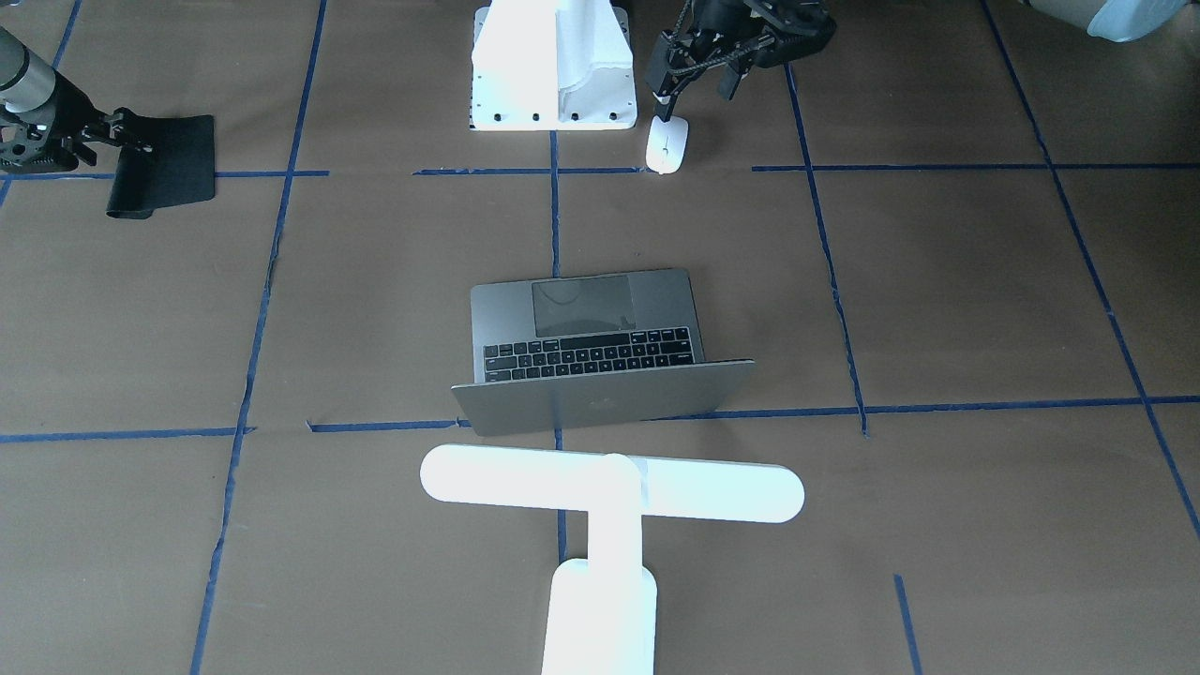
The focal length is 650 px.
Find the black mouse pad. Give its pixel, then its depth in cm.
(164, 161), 97.0 cm
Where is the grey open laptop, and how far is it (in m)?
(525, 366), 0.852 m
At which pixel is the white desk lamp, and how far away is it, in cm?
(601, 616), 42.3 cm
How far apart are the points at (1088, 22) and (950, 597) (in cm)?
67.7
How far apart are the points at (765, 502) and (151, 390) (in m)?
0.781
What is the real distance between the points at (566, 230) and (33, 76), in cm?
65.8
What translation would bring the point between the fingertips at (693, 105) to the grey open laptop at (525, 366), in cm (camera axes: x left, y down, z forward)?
20.4, 29.8, 12.2
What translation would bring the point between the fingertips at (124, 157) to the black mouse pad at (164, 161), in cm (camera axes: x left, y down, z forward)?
-4.5, 0.1, 2.1
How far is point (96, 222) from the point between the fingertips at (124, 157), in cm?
10.6
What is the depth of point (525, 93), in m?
1.040
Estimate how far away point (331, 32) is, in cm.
109.0
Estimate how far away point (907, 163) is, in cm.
102.9
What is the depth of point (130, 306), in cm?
87.9
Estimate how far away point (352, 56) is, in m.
1.072
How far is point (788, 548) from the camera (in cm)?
78.2
